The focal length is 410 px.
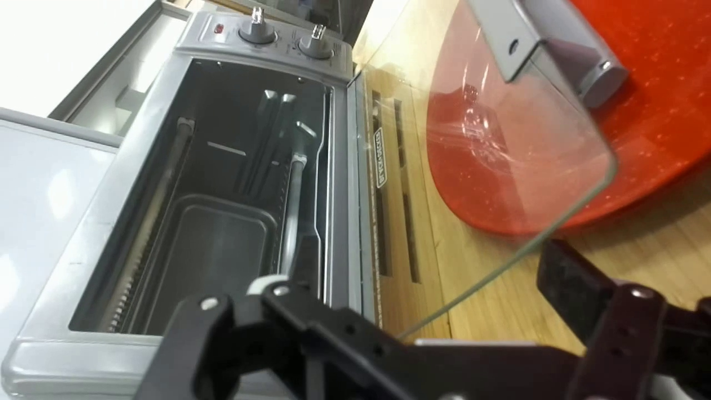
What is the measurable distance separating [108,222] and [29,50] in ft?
12.685

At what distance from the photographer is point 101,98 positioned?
357.8 centimetres

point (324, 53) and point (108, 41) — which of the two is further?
point (108, 41)

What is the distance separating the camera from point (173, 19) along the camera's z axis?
15.376ft

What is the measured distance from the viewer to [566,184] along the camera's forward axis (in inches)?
7.32

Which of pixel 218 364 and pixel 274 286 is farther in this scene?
pixel 274 286

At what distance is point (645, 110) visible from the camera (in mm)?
177

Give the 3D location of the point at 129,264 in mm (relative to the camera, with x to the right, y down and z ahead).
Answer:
(-168, 46, 303)

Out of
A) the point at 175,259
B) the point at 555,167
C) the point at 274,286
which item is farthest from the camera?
the point at 175,259

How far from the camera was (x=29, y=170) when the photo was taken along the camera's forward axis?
797 millimetres

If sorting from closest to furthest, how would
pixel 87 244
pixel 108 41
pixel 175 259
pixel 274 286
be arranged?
pixel 274 286
pixel 87 244
pixel 175 259
pixel 108 41

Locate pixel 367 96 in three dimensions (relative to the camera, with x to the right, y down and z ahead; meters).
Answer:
(0.011, -0.100, 0.384)

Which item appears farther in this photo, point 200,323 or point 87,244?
point 87,244

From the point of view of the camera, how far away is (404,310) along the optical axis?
267mm

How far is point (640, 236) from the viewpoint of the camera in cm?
16.8

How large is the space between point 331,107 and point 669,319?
13.09 inches

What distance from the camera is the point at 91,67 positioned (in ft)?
11.551

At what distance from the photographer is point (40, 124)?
867 mm

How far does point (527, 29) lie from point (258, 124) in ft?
1.070

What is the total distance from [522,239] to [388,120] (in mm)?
211

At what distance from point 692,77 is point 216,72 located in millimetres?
369

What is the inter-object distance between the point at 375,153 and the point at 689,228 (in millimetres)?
223

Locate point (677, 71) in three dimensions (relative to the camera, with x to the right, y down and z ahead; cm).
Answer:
(13.3, -5.4, 16.9)
